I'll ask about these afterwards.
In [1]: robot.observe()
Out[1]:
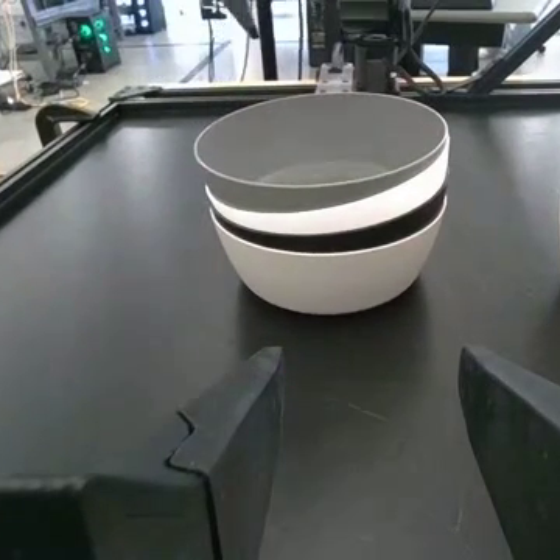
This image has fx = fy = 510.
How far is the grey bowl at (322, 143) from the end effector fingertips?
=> 12.4 inches.
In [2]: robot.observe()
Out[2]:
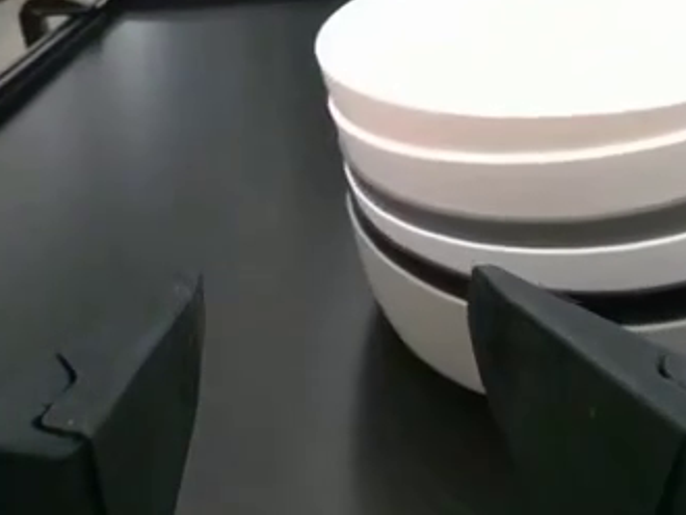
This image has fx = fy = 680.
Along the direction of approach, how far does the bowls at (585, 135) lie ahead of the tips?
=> 2.7 inches.
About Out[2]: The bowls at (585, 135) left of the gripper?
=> Nope.
